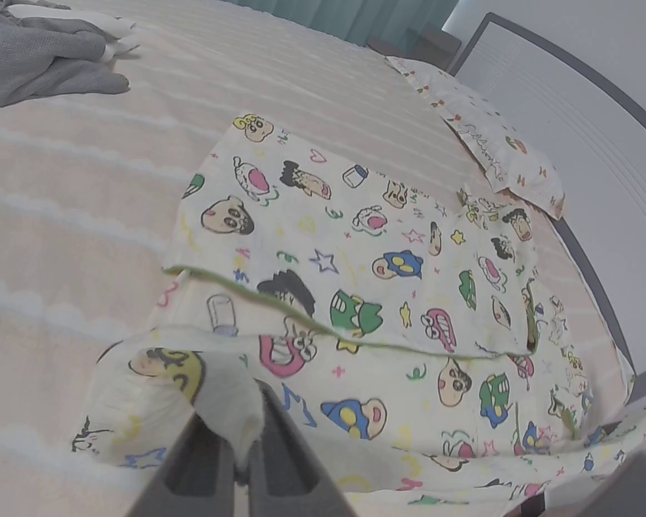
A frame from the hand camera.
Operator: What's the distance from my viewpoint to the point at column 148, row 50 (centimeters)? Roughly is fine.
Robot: Approx. 35 cm.
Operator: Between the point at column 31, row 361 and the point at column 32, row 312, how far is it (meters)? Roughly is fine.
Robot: Approx. 0.03 m.
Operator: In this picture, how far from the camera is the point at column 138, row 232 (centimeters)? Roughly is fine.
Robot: Approx. 19 cm.
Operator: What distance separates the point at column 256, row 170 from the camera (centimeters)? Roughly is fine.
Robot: Approx. 28 cm.
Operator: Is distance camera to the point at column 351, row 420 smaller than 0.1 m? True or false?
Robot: False.
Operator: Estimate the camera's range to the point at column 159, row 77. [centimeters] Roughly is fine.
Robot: Approx. 31 cm.
